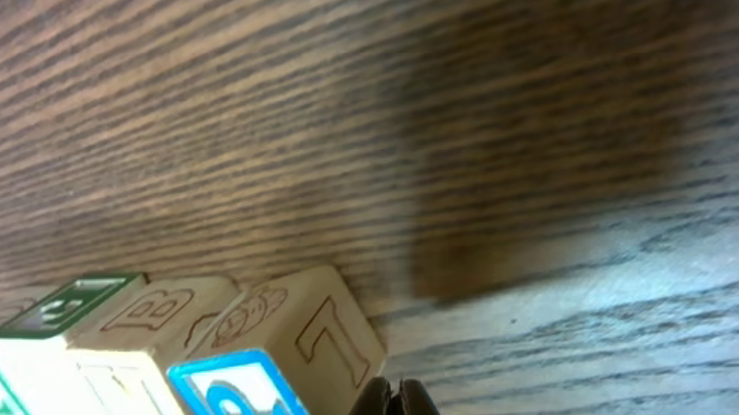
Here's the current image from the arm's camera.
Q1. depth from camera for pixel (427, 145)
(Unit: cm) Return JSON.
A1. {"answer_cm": 9.3}

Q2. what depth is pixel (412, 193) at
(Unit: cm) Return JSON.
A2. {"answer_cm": 9.8}

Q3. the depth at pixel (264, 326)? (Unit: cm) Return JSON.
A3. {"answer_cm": 10.0}

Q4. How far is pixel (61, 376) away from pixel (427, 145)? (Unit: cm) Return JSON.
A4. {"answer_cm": 10.7}

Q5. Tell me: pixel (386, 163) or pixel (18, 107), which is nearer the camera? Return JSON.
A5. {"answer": "pixel (386, 163)"}

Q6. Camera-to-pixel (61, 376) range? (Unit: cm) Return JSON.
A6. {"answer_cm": 12.3}

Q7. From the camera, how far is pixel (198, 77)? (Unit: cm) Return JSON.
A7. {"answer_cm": 10.5}

